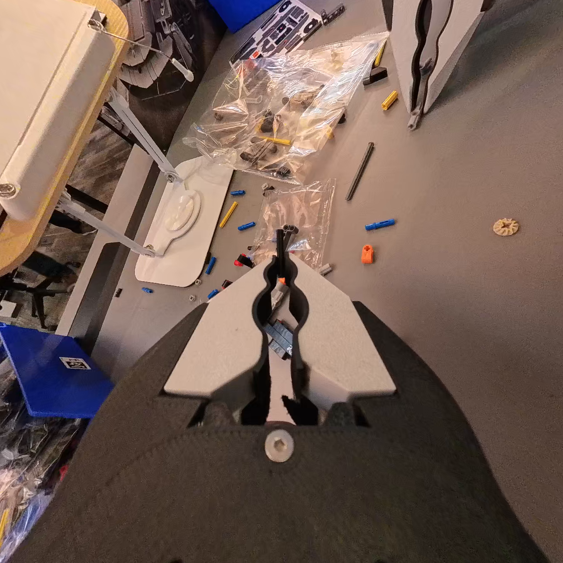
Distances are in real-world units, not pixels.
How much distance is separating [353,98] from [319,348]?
1.029 ft

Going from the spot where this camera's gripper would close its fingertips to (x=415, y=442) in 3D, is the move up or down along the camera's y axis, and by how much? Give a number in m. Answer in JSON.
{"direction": "down", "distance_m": 0.052}

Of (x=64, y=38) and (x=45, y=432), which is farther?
(x=45, y=432)

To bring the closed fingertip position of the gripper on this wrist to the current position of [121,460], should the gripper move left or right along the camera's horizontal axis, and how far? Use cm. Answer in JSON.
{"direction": "left", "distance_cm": 3.4}

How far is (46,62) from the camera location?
0.712 ft

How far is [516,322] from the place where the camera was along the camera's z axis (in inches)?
5.80

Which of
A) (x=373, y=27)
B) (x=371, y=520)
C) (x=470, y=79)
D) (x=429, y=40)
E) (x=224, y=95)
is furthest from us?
(x=224, y=95)

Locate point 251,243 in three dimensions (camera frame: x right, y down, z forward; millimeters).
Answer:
(-36, -45, 285)

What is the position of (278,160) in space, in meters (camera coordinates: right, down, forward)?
(-0.004, -0.156, 0.304)

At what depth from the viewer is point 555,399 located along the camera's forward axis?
13.0 centimetres

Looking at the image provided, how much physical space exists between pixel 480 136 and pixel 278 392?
10.70 inches

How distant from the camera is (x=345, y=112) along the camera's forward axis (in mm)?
273

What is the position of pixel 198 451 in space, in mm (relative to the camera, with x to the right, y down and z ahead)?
(-17, 35, 48)

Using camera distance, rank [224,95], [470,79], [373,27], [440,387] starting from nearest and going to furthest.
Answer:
[440,387]
[470,79]
[373,27]
[224,95]

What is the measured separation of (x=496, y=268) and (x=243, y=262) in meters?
0.208

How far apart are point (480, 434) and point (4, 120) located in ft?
1.387

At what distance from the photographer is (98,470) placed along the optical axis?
49 mm

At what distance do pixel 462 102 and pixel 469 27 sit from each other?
5.1 cm

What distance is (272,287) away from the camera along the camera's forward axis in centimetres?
12.3

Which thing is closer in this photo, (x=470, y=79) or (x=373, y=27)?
(x=470, y=79)

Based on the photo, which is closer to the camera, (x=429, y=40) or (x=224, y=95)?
(x=429, y=40)

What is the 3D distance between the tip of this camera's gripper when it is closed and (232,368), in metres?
0.093

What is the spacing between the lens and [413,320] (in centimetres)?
17.6

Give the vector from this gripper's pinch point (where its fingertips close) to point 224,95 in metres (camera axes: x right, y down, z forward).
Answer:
(-0.092, -0.284, 0.228)

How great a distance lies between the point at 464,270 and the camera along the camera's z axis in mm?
169

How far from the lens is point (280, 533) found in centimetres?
3.9

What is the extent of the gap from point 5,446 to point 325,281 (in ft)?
1.188
